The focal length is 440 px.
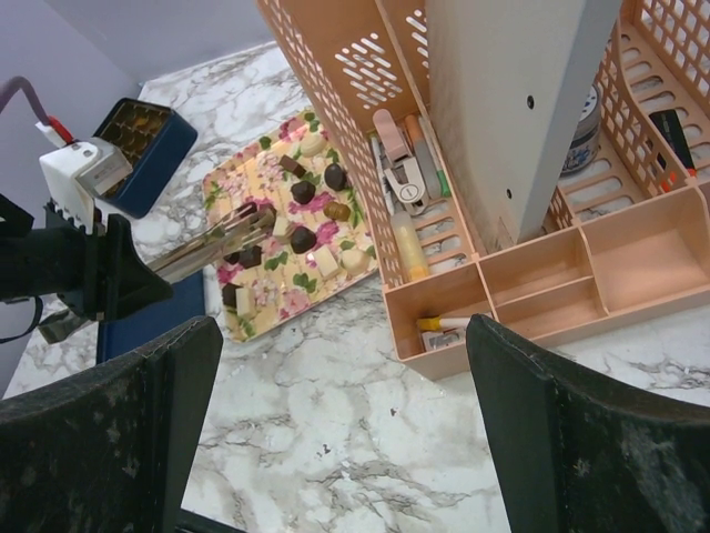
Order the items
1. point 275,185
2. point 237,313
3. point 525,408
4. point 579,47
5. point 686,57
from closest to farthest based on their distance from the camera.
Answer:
point 525,408
point 579,47
point 686,57
point 237,313
point 275,185

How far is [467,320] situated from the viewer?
1.186 ft

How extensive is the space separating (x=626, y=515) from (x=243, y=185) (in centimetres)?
62.6

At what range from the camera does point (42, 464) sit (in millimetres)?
67

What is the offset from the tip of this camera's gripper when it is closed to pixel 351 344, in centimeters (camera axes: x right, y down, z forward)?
(-0.2, 6.1, 31.8)

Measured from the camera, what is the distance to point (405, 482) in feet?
1.280

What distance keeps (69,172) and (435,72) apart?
13.66 inches

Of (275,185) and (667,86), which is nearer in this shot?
(667,86)

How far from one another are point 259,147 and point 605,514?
64.5 cm

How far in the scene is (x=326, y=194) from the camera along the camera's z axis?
559 mm

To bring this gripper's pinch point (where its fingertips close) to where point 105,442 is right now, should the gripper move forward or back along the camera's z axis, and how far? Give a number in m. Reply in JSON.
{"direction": "back", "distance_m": 0.066}

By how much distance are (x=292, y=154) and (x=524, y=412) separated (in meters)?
0.572

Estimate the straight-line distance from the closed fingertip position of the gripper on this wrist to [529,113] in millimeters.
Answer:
195

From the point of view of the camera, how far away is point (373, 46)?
1.474 ft

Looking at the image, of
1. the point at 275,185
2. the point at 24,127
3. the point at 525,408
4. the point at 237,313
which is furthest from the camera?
the point at 24,127

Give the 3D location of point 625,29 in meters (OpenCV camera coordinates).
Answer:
(0.296, -0.266, 0.476)

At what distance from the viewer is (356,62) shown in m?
0.463

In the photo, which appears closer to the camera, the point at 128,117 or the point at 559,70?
the point at 559,70

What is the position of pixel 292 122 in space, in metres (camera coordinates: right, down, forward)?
(-0.096, -0.214, 0.631)

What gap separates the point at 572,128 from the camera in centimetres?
25.0

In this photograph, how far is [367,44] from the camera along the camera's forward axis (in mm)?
447

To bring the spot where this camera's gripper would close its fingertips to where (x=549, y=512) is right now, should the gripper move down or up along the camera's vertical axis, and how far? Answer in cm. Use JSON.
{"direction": "down", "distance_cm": 2.9}

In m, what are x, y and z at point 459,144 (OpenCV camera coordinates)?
(0.101, -0.124, 0.432)

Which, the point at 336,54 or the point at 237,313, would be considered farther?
the point at 237,313

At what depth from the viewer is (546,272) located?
0.386 m

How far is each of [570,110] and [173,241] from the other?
0.579m

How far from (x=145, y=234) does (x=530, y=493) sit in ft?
2.345
